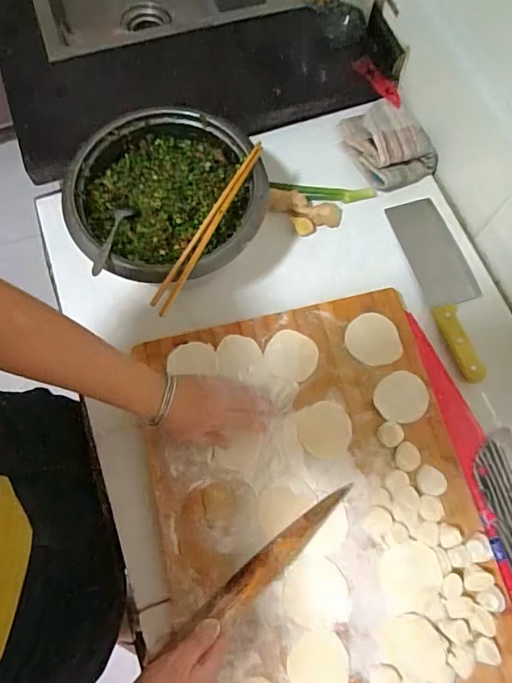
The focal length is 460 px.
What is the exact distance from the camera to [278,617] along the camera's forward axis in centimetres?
51.4

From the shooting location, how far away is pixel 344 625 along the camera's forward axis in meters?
0.513

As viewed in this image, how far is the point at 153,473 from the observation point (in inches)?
22.29

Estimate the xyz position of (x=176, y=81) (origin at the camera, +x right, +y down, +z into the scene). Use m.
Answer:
(-0.145, -0.477, 0.845)

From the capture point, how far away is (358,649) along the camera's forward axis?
0.504m

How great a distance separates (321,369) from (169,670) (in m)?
0.359

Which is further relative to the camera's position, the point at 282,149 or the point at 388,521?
the point at 282,149

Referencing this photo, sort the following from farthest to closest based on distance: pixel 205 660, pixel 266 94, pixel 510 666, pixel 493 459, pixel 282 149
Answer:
1. pixel 266 94
2. pixel 282 149
3. pixel 493 459
4. pixel 510 666
5. pixel 205 660

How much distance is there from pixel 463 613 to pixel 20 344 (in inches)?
20.81

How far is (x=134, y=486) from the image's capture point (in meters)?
0.604

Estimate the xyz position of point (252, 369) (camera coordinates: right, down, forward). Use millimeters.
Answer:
(-4, 37, 607)

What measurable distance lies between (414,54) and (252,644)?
844mm

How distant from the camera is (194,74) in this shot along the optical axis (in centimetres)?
84.3

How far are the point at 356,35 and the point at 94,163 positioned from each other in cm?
48.9

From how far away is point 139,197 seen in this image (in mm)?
629

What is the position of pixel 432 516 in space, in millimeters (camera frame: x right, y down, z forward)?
(207, 206, 541)

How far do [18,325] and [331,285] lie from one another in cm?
43.7

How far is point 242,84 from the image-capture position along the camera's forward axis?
86.2 cm

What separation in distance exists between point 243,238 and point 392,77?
0.414m

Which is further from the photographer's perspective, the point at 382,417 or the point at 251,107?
the point at 251,107

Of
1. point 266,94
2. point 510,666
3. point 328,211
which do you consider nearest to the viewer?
point 510,666

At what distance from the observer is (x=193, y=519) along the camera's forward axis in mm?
549

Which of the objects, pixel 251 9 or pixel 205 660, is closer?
pixel 205 660
